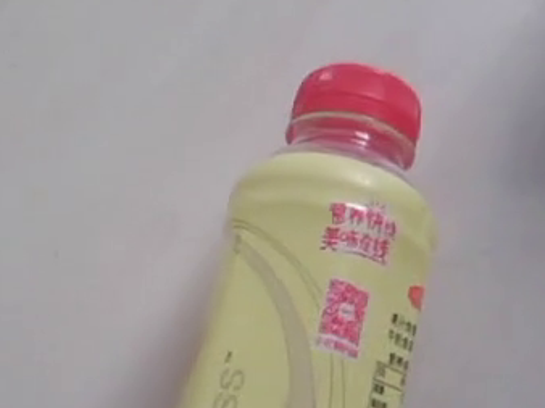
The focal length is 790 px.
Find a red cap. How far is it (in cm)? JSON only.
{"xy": [357, 89], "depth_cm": 23.1}
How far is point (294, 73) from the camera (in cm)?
29.4
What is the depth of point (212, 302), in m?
0.219
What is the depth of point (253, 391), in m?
0.198
